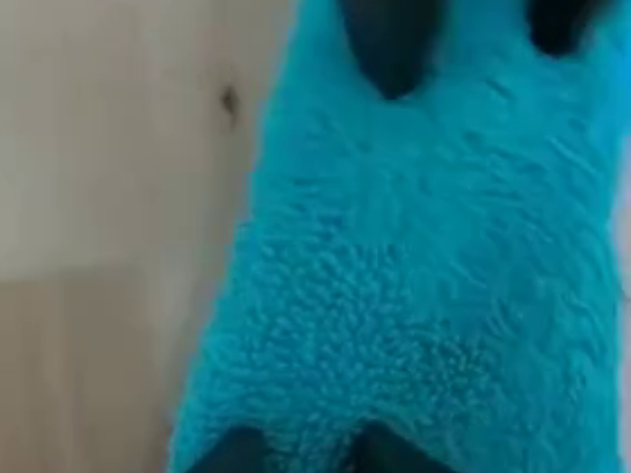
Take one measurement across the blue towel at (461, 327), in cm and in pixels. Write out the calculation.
Real size ≈ 6.3 cm
Endpoints: (212, 318), (619, 333)
Size in pixels = √((619 - 212)² + (333 - 318)²) = 407 px
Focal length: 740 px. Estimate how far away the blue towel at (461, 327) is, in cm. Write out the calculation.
Distance = focal length × real size / size in pixels = 740 × 6.3 / 407 = 11.5 cm
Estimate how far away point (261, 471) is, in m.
0.10
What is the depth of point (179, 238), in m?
0.11
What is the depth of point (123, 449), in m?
0.11
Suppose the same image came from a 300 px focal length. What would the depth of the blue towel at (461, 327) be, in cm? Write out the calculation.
Distance = focal length × real size / size in pixels = 300 × 6.3 / 407 = 4.6 cm
